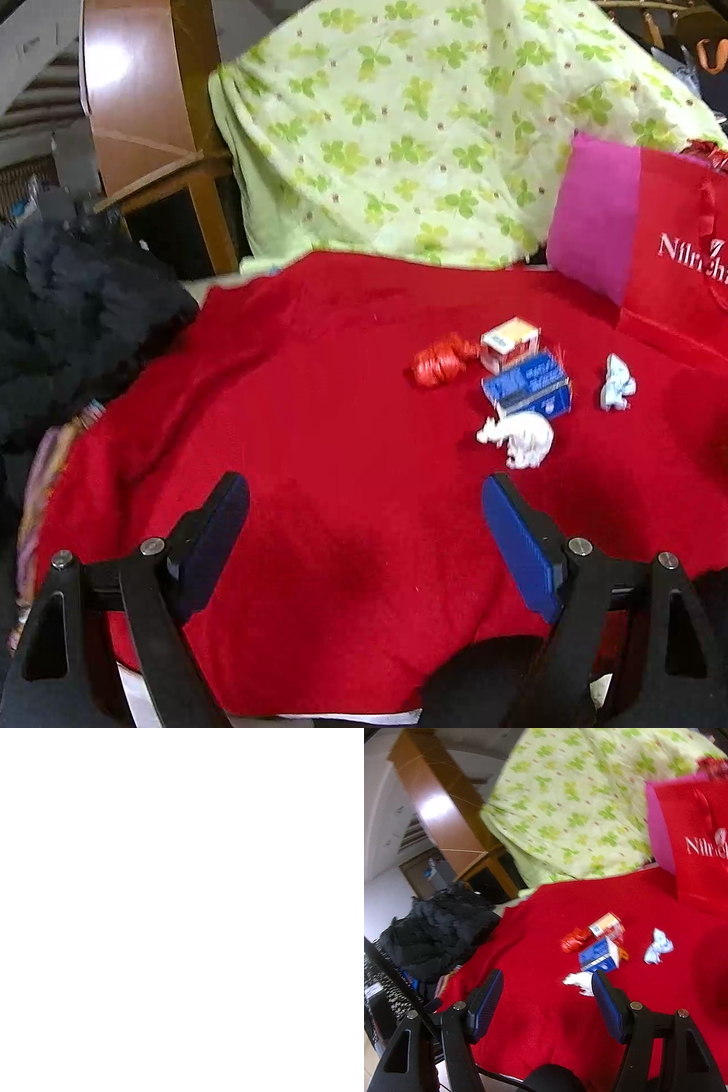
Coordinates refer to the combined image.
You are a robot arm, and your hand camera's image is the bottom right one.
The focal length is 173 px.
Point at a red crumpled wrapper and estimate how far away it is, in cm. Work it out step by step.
Position in the image: (572, 940)
Edges: (563, 951), (588, 929)
Size in pixels = √((588 − 563)² + (951 − 929)²) = 33 px
True size ≈ 10.4 cm
Distance = focal length × true size / size in pixels = 173 × 10.4 / 33 = 54.5 cm
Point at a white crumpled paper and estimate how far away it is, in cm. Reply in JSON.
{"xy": [579, 980], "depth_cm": 37.0}
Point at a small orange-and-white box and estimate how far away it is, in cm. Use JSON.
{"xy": [606, 926], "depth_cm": 45.6}
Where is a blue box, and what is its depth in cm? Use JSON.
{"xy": [599, 956], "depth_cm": 37.5}
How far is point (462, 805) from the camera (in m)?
0.921
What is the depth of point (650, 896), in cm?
50.7
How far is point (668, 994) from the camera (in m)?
0.257
